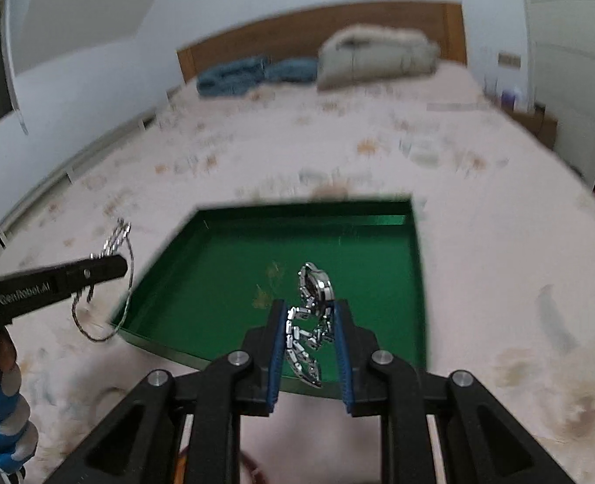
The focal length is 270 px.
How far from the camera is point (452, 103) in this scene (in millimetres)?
701

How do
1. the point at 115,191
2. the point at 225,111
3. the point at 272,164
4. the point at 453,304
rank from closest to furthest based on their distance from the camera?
the point at 453,304, the point at 272,164, the point at 115,191, the point at 225,111

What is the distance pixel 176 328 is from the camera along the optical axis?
249mm

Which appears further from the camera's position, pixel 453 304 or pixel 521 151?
pixel 521 151

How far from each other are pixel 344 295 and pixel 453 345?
0.11 m

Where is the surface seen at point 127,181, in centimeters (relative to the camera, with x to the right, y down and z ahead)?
(-52.8, -18.3, 69.5)

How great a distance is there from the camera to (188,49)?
141.3 centimetres

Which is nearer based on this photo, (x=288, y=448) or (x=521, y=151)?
(x=288, y=448)

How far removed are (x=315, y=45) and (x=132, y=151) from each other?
114.3cm

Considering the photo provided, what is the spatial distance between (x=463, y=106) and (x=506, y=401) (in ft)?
2.87

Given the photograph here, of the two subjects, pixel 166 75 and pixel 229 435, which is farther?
pixel 166 75

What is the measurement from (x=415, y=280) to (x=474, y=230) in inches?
4.52

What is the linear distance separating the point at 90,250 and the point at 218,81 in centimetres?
116.8

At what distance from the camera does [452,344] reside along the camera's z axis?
17.6cm

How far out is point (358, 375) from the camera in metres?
0.07

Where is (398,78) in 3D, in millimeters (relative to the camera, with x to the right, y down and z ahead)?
(408, -668, 894)

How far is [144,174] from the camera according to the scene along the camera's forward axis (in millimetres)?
682

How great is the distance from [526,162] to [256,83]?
49.05 inches

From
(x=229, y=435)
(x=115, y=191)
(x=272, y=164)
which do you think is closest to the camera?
(x=229, y=435)

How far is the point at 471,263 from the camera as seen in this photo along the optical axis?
0.23m

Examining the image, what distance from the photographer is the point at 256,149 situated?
1.988 ft

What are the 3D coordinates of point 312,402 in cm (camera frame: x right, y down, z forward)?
(1.0, 11.7, 17.2)

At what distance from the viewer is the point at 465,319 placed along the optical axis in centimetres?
18.8
